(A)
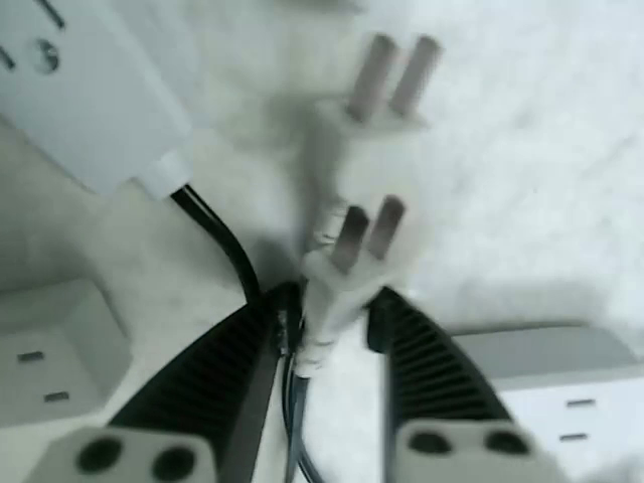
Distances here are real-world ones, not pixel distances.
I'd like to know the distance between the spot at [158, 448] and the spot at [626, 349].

~12.3 cm

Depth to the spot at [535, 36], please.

~9.6 cm

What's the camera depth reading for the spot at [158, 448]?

~7.3 cm

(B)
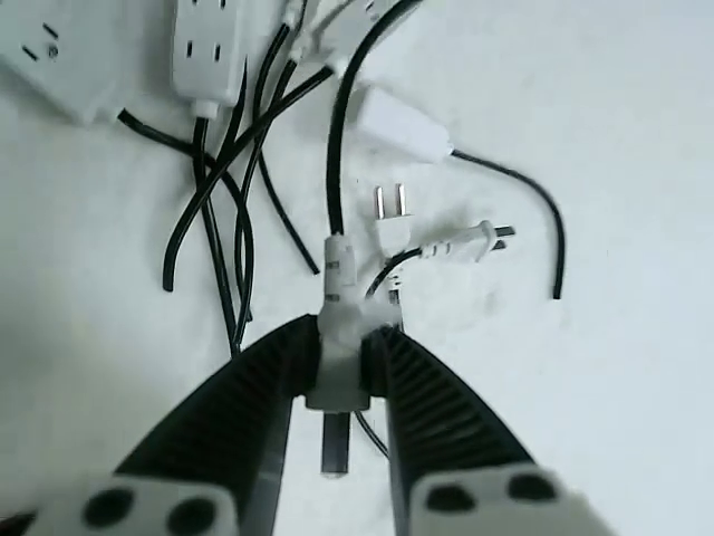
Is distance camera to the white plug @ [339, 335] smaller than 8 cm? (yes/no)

no

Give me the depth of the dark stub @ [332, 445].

~13.3 cm

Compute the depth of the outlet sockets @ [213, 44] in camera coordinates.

~22.0 cm

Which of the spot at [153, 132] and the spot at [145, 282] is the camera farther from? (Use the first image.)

the spot at [145, 282]

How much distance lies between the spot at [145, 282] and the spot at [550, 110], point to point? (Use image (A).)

~10.7 cm

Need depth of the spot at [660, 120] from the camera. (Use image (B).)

~31.5 cm

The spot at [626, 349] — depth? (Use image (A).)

~12.7 cm

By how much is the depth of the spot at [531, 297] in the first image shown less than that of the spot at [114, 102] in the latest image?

10.3 cm

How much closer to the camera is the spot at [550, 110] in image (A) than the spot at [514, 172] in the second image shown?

17.9 cm

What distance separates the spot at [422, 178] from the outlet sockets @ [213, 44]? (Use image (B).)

~11.9 cm

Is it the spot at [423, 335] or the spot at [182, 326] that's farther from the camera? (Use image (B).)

the spot at [423, 335]

